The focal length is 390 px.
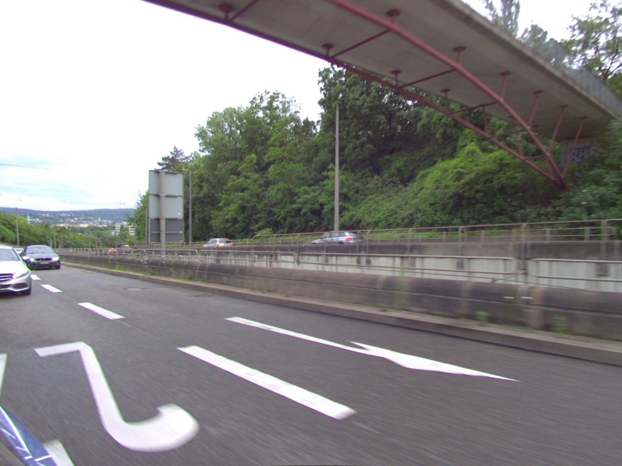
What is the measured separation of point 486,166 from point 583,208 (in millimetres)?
6126

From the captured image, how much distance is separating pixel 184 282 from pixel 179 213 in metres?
5.06

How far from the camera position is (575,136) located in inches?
847

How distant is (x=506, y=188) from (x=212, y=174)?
4957cm

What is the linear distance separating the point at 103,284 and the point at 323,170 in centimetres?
2834

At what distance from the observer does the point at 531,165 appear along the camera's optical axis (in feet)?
76.5

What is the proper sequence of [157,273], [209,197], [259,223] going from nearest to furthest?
[157,273] → [259,223] → [209,197]

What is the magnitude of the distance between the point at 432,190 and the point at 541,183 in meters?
6.98

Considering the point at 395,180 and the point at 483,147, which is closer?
the point at 483,147

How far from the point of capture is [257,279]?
10620 mm

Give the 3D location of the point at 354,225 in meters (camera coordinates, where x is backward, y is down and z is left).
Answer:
(-34.13, -0.63, -3.82)

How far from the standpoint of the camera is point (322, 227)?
121ft

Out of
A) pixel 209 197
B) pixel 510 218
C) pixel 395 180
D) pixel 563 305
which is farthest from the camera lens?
pixel 209 197

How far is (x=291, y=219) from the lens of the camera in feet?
133

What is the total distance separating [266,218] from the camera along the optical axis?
140 feet

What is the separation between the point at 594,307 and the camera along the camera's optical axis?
16.6 feet

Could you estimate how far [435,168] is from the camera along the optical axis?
3085 cm

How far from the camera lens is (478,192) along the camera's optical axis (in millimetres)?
24347

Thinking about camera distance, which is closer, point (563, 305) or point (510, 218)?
point (563, 305)

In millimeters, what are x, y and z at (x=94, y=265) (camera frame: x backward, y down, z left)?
(-23531, 1861, 12997)

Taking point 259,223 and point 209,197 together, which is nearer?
point 259,223

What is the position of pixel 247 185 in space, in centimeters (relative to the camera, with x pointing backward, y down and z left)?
(-4387, -517, 713)

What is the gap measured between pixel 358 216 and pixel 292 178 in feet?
39.3
